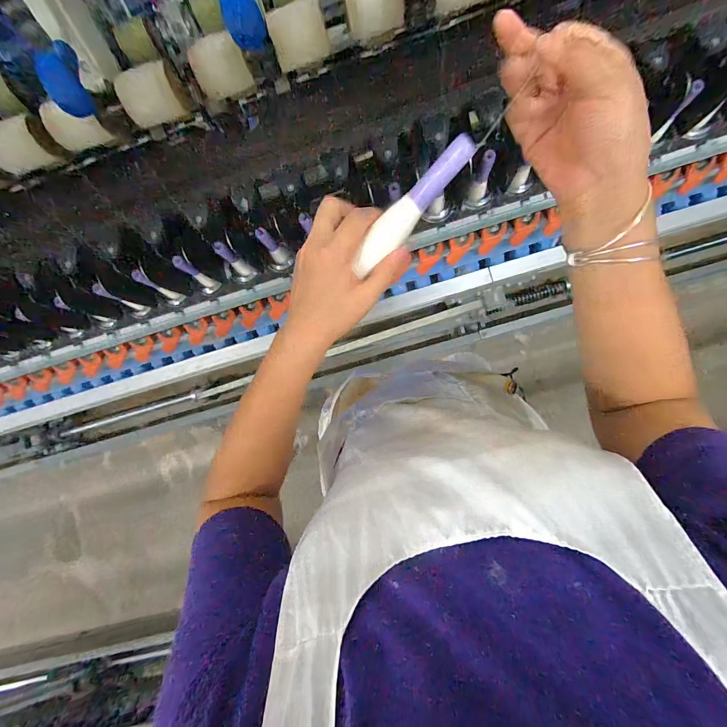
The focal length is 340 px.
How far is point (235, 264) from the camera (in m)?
0.564
